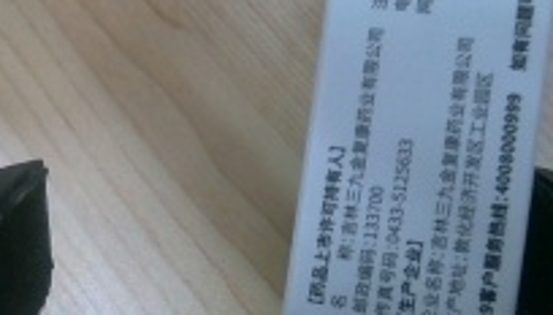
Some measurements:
Prompt: Identify whichever of point (201,308) and point (23,262) lies farther from the camera.
Response: Point (201,308)

Prompt: I want to know how far point (421,14) is from the camera.
Response: 9 centimeters

Prompt: How far is point (378,256) from me, looking through this camera?
Response: 9 centimeters

Prompt: how far is point (201,308) from point (296,172) in real life
Response: 5 centimeters

Prompt: Depth-wise, which is further back, point (248,205) or point (375,4)?
Response: Point (248,205)

Prompt: Please estimate how far point (378,256) lies from point (421,14).
Response: 4 centimeters

Prompt: What depth does the camera see point (296,172) at?
Response: 17 centimeters

